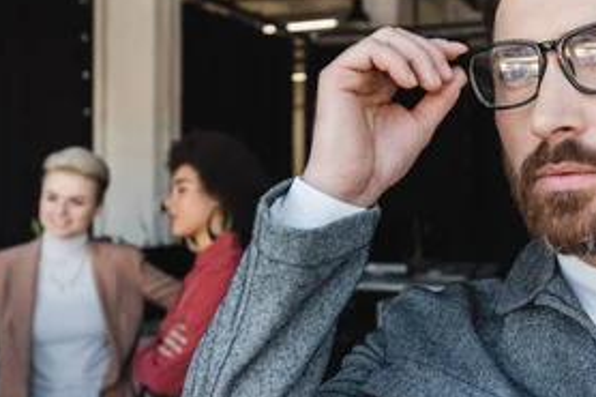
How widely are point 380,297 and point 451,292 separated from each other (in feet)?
19.9

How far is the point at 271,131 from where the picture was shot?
364 inches

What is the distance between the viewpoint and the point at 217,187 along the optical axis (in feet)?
9.01

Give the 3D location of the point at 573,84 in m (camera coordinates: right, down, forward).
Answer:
(0.30, -0.12, 0.88)

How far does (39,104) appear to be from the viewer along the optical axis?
5.52m

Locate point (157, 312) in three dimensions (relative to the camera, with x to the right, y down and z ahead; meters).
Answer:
(-0.78, 0.64, 4.80)

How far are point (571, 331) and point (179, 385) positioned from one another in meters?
1.67

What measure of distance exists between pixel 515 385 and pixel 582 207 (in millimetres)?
220

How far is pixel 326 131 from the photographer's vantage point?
92 cm

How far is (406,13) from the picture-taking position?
10417mm

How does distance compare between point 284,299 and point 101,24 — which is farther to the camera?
point 101,24

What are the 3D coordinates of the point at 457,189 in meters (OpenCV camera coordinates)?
(2.15, -0.12, 11.09)

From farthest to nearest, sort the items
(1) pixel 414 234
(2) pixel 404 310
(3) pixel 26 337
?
(1) pixel 414 234
(3) pixel 26 337
(2) pixel 404 310

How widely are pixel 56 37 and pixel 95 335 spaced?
126 inches

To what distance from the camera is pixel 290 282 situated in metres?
0.85

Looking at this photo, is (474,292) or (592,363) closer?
(592,363)

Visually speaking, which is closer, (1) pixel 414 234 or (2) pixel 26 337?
(2) pixel 26 337

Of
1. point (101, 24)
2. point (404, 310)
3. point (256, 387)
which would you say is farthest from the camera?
point (101, 24)

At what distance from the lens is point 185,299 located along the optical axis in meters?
2.59

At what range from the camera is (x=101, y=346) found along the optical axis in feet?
9.91

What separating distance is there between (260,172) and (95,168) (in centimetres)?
66

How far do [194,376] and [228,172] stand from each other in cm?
189

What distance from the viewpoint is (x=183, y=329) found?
8.25 ft
